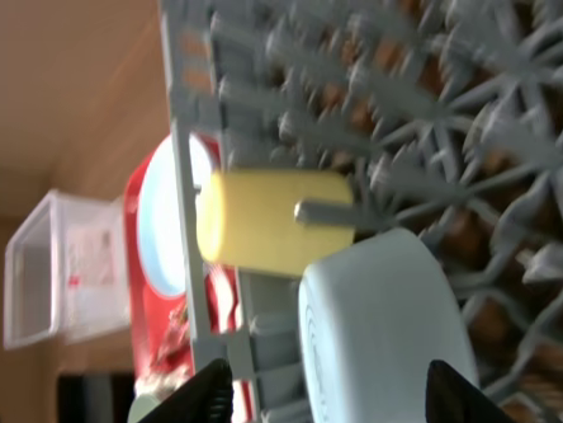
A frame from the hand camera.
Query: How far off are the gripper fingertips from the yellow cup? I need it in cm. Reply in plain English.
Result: Straight-line range from the fingertips to the yellow cup: 14.8 centimetres.
